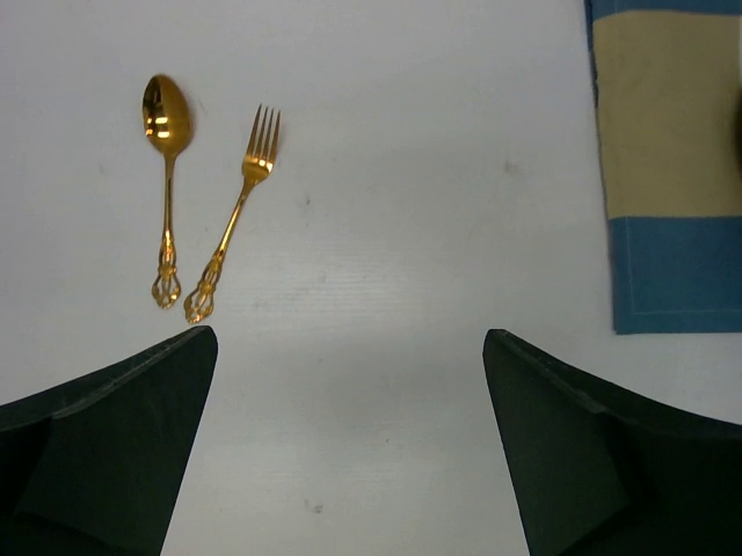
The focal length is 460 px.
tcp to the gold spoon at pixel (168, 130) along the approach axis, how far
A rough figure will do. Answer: 11 in along the approach axis.
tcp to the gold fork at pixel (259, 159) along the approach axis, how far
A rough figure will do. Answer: 11 in along the approach axis.
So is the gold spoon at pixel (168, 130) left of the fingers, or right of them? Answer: From what I can see, left.
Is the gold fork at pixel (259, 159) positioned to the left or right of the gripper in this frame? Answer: Confirmed: left.
